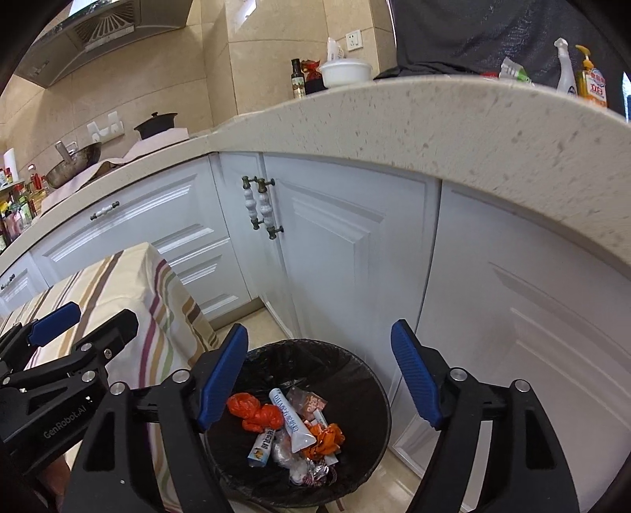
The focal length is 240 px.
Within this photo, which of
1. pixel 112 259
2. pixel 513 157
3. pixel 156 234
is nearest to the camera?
pixel 513 157

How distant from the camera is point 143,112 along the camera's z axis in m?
0.795

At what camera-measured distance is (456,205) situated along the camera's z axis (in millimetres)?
148

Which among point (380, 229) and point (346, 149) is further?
point (380, 229)

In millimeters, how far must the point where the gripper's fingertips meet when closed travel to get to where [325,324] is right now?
338

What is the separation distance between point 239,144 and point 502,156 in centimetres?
42.9

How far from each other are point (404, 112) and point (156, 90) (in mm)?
1359

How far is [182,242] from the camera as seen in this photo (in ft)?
2.440

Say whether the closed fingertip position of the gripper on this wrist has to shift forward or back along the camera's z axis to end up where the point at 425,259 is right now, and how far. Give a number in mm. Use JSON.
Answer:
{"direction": "forward", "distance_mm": 66}

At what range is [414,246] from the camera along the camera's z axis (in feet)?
0.659

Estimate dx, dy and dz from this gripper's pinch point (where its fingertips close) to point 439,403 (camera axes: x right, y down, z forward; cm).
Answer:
(3.9, 0.9, -6.6)

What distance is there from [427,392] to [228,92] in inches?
40.22

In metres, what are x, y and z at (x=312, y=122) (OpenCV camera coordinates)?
(-0.005, -0.130, 0.193)

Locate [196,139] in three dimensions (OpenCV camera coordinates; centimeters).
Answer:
(-37.5, -38.7, 60.5)

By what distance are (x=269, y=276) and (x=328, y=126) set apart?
1.753 feet

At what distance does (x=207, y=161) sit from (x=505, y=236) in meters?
0.796

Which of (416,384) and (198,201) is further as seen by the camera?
(198,201)

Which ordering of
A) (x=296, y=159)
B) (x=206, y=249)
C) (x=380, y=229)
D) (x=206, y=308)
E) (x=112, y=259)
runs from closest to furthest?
1. (x=380, y=229)
2. (x=296, y=159)
3. (x=112, y=259)
4. (x=206, y=249)
5. (x=206, y=308)

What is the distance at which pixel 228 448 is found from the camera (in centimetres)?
26.8

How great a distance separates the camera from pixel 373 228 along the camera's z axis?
238mm

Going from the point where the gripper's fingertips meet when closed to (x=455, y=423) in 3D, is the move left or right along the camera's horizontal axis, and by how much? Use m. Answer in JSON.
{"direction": "right", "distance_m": 0.039}

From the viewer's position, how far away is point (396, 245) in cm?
22.0

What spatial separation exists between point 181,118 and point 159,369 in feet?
4.053

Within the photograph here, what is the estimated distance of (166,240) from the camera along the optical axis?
703mm

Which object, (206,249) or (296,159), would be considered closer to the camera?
(296,159)

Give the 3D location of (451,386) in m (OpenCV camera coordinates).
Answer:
(0.046, 0.042, 0.068)

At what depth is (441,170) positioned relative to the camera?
0.117m
